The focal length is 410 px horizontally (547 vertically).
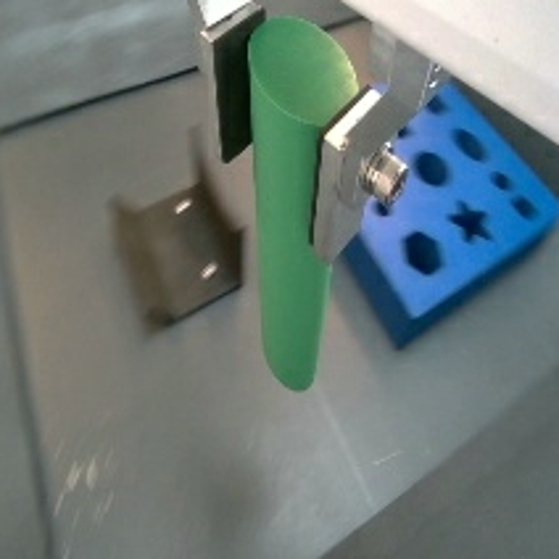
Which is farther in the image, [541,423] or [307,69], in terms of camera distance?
[541,423]

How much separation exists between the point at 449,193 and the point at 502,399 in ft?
0.558

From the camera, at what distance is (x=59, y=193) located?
474 mm

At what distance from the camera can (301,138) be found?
0.119 m

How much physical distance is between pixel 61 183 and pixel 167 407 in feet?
0.842

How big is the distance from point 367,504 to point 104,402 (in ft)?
0.811

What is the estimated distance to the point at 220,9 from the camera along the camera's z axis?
4.87 inches

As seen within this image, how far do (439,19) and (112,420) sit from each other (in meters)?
0.373

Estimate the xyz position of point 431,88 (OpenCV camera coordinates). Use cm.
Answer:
(3.5, -3.3, 9.4)

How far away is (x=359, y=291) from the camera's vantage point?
0.455 meters

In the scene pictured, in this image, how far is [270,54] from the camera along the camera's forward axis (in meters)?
0.125

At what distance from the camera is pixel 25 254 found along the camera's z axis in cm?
43.5

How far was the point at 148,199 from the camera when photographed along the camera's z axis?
48.4cm

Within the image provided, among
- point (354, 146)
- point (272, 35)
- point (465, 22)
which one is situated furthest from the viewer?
point (272, 35)

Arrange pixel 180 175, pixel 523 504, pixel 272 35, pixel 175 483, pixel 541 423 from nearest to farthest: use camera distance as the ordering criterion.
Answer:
pixel 272 35 < pixel 523 504 < pixel 175 483 < pixel 541 423 < pixel 180 175

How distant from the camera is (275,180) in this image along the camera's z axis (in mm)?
134

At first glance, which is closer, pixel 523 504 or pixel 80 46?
pixel 523 504

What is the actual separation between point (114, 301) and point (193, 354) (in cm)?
9.6

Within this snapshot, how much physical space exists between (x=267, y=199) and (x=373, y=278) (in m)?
0.305

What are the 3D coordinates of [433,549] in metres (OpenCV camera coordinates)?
(0.112, 0.148, 0.306)

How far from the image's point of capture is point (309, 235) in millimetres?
145

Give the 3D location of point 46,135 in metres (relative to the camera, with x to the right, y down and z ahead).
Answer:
(-0.300, -0.139, 0.511)

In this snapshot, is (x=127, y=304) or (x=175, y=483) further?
(x=127, y=304)
